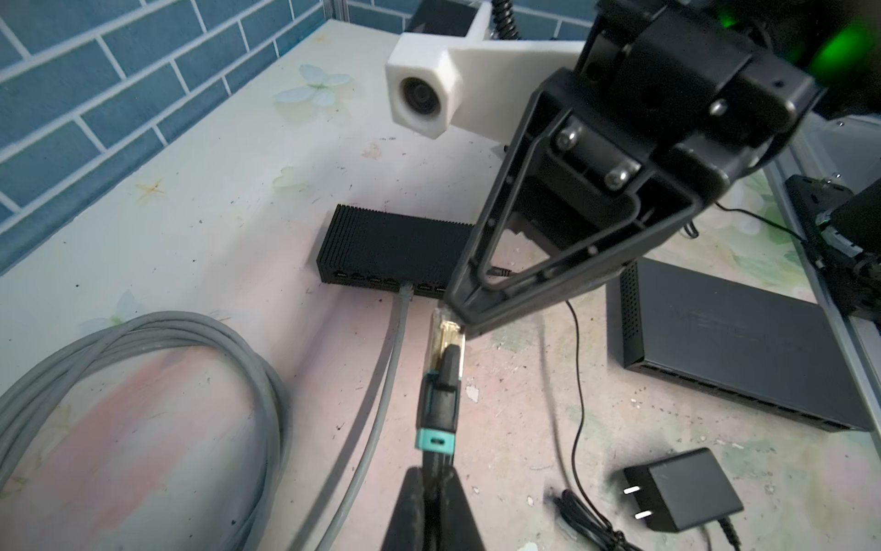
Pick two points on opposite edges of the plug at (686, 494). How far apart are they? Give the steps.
True size: about 5.6 cm
Endpoints: (639, 507), (730, 483)
Size in pixels = sqrt((730 - 639)^2 + (507 - 483)^2) = 94 px
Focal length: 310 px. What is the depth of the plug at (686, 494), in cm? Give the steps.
Distance = focal length * true size / size in pixels = 310 * 5.6 / 94 = 18.5 cm
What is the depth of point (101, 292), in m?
0.260
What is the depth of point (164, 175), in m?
0.335
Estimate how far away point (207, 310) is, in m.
0.257
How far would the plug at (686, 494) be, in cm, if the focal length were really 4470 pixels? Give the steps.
Distance = focal length * true size / size in pixels = 4470 * 5.6 / 94 = 266.3 cm
